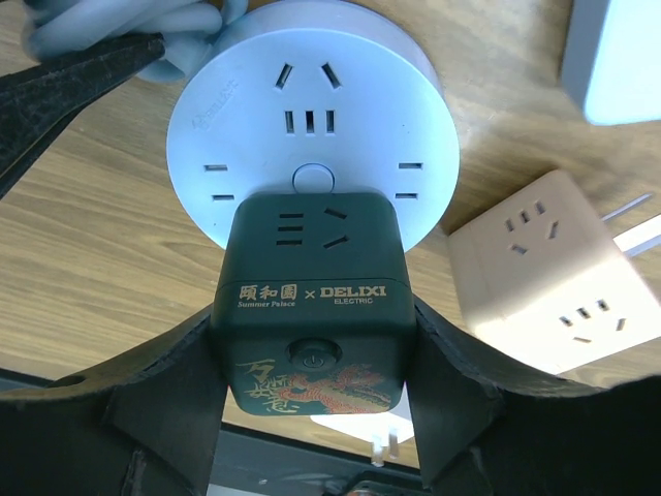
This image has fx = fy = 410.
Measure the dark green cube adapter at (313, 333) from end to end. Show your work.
True size ~ 7.2 cm
Edge pixels: (312, 195), (315, 414)
Size in pixels = sqrt((315 - 312)**2 + (414 - 195)**2) = 219 px
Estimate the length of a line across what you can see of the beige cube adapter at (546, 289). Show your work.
True size ~ 7.1 cm
Edge pixels: (494, 206), (592, 361)
Size in pixels = sqrt((592 - 494)**2 + (361 - 206)**2) = 183 px
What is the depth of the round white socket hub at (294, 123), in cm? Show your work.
True size ~ 8.8 cm
Edge pixels: (171, 122), (454, 125)
Size in pixels = sqrt((454 - 171)**2 + (125 - 122)**2) = 283 px
Depth = focal length * true size / size in pixels = 410 * 8.8 / 283 = 12.7 cm
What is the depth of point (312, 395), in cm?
12.5
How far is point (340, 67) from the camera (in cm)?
11.6
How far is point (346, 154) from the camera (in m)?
0.133
